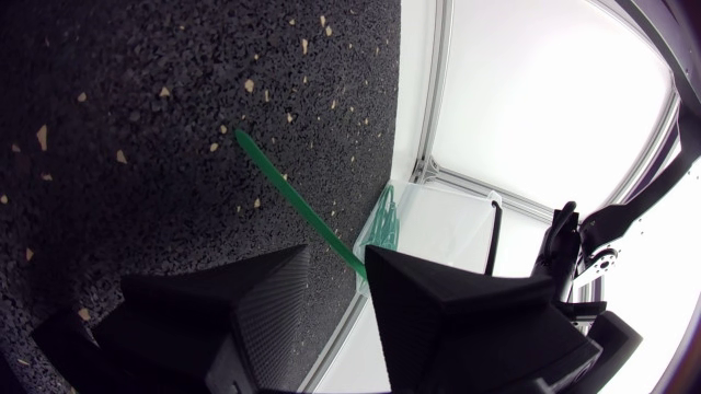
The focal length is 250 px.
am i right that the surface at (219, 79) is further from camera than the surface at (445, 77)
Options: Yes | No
No
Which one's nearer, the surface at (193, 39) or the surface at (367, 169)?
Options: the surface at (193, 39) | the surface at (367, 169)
the surface at (193, 39)
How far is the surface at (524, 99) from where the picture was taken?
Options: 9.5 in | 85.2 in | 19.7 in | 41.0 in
19.7 in
